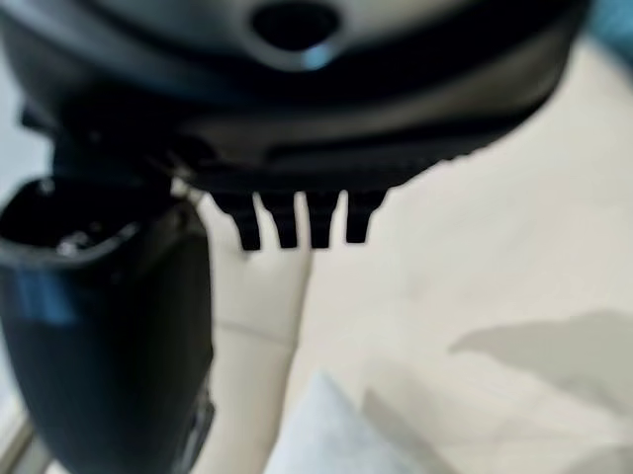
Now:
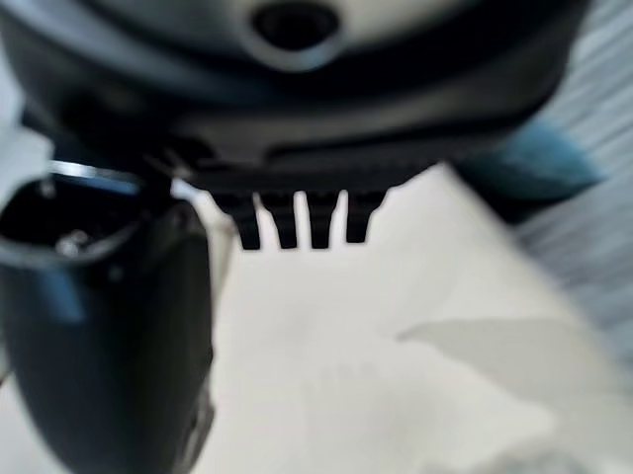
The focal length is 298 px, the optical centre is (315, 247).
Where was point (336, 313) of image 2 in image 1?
[440, 290]
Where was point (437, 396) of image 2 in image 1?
[582, 405]
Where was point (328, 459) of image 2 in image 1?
[434, 440]
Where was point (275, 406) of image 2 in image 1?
[368, 373]
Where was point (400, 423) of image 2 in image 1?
[527, 424]
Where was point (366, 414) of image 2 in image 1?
[481, 406]
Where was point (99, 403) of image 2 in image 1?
on the gripper
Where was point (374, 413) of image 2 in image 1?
[492, 407]
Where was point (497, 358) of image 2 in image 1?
out of view
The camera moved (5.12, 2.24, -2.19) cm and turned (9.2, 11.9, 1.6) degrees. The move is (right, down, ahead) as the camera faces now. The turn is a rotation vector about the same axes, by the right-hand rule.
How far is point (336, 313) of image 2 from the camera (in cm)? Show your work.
In image 1: (440, 290)
Lens distortion: small
Without the rotation = (440, 290) rotated by (-9.2, -11.9, -1.6) degrees = (377, 334)
Shift in x = 377 - 336 = 41 px
Pixels from centre = 377 - 315 = 62 px
Depth = (focal length * move right - pixels from centre * move ahead) / shift = (298 * 5.12 - 62 * (-2.19)) / 41 = (1525.76 - (-135.78)) / 41 = 1661.54 / 41 = 40.5 cm
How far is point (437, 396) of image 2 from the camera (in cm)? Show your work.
In image 1: (582, 405)
Lens distortion: small
Without the rotation = (582, 405) rotated by (-9.2, -11.9, -1.6) degrees = (509, 435)
Shift in x = 509 - 437 = 72 px
Pixels from centre = 509 - 315 = 194 px
Depth = (focal length * move right - pixels from centre * move ahead) / shift = (298 * 5.12 - 194 * (-2.19)) / 72 = (1525.76 - (-424.86)) / 72 = 1950.62 / 72 = 27.1 cm
